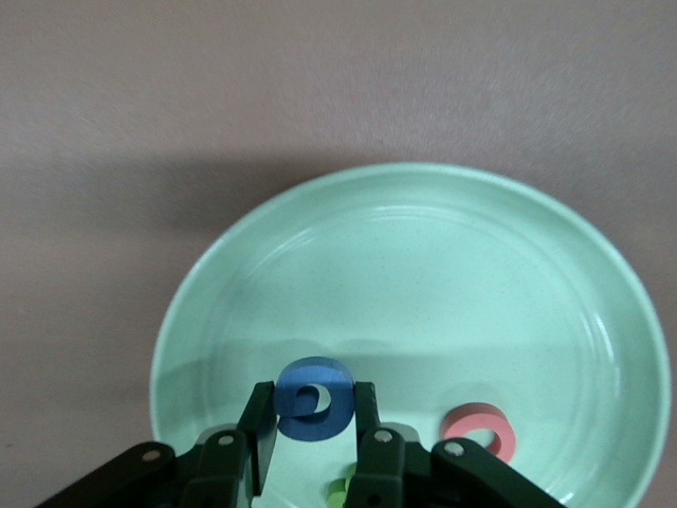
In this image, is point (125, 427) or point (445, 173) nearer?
point (445, 173)

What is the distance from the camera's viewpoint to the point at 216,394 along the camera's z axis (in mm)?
176

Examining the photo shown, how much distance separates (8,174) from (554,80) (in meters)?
0.222

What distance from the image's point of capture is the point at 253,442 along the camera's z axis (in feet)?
0.404

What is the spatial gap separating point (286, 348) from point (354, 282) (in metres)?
0.042

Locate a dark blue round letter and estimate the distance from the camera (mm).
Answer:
[313,400], 149 mm

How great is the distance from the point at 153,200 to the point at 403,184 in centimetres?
10.3

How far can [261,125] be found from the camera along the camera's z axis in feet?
0.529

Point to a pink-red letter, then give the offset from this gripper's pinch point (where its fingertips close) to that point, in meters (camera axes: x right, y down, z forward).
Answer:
[480, 423], offset (0.071, 0.013, 0.012)

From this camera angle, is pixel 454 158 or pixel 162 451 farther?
pixel 454 158

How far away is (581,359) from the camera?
0.560 feet

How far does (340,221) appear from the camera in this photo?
161 mm

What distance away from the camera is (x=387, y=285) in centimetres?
16.9

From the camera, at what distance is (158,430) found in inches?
6.28

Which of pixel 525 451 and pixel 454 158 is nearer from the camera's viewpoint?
pixel 454 158

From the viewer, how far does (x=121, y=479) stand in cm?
9.9

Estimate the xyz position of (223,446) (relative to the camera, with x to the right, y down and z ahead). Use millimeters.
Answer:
(-33, 53, 114)

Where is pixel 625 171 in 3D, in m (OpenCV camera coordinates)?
(0.112, -0.033, 0.159)

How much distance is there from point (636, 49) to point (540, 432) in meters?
0.159
